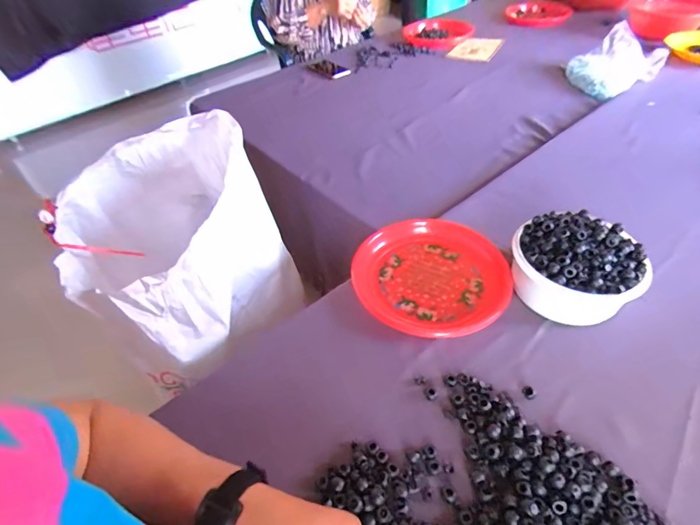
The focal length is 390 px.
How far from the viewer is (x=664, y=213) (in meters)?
0.683

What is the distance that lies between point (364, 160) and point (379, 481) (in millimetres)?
680

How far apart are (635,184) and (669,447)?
52.3 centimetres

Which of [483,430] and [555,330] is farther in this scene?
[555,330]

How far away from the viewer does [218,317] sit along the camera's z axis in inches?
22.60

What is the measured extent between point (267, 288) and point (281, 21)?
1.182 m

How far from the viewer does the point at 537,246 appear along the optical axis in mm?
523

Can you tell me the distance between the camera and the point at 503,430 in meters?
0.418

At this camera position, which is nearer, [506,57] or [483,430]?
[483,430]

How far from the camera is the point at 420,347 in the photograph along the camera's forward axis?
509 millimetres

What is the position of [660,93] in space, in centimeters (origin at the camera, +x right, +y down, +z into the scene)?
(80.7, -43.8, 100.2)

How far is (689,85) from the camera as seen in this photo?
1.019 metres

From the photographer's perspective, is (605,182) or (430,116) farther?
(430,116)

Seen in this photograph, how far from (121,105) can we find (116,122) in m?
0.109

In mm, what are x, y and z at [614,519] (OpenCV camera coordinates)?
(244, 237, 356)

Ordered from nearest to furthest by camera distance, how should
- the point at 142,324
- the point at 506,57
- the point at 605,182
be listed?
1. the point at 142,324
2. the point at 605,182
3. the point at 506,57

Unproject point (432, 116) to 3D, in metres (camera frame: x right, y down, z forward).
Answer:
(0.215, -0.379, 1.004)

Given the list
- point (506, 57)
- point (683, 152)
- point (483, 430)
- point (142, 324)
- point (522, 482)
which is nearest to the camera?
point (522, 482)

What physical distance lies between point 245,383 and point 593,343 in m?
0.457

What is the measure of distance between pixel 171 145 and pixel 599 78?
1142 mm

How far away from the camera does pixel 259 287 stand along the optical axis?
695 millimetres

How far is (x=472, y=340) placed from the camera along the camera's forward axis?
0.509 m

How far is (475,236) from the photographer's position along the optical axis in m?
0.624
